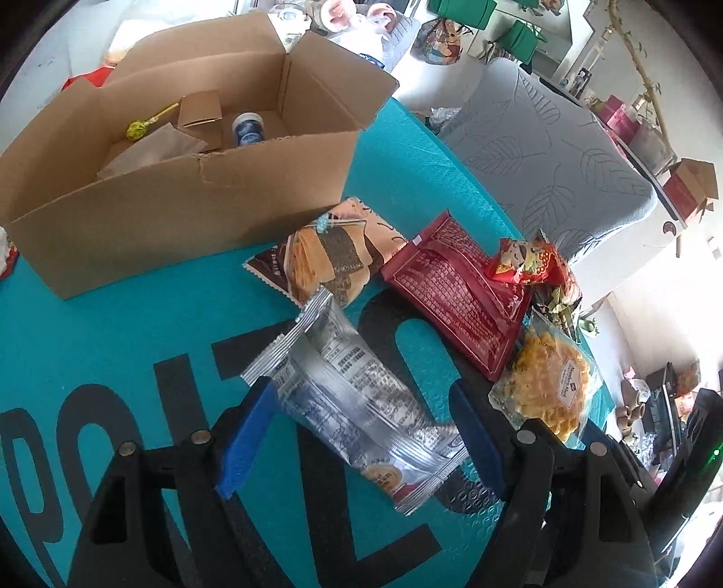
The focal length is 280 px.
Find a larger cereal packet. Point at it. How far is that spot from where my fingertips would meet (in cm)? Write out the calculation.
Where the fingertips would meet: at (359, 378), depth ≈ 13.1 cm
Larger cereal packet: at (337, 252), depth ≈ 16.9 cm
Forward = object depth - fingertip depth = 16.9 - 13.1 = 3.8 cm
Right of the fingertips ≈ -1.4 cm
Down from the fingertips ≈ -6.8 cm
Total distance = √(forward² + right² + down²) = √(3.8² + (-1.4)² + (-6.8)²) = 7.9 cm
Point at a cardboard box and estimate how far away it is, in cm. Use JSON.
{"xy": [144, 215], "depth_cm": 10.9}
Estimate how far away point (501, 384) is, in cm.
17.8
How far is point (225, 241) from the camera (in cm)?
16.4
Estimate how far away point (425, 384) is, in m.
0.169
